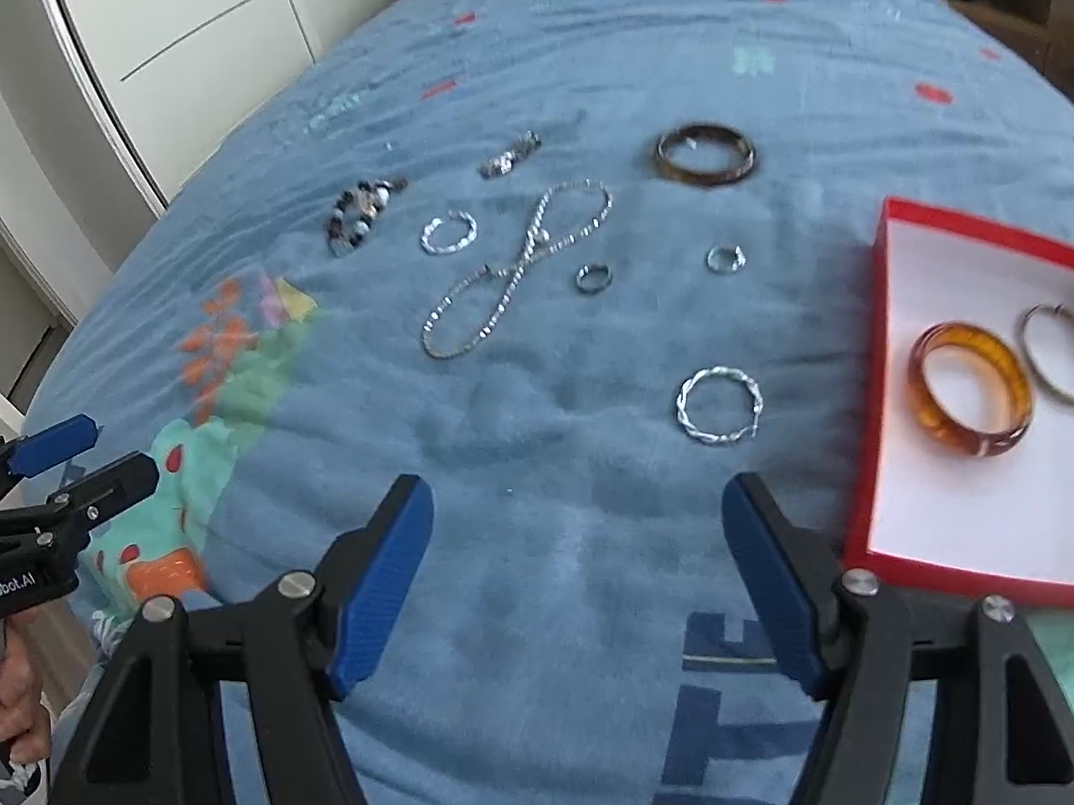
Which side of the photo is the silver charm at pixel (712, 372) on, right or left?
right

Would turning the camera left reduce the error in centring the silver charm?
no

